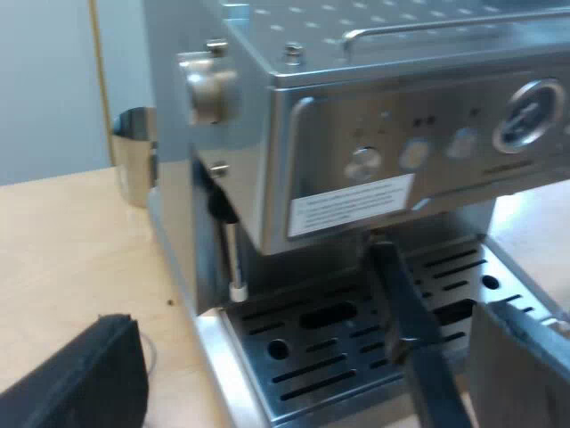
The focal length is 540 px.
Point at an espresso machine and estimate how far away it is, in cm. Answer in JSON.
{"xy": [329, 128], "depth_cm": 22.9}
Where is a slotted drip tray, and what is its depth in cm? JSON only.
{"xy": [312, 343], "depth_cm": 43.7}
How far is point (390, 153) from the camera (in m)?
0.256
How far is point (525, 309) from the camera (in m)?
0.487
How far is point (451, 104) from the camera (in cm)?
25.2
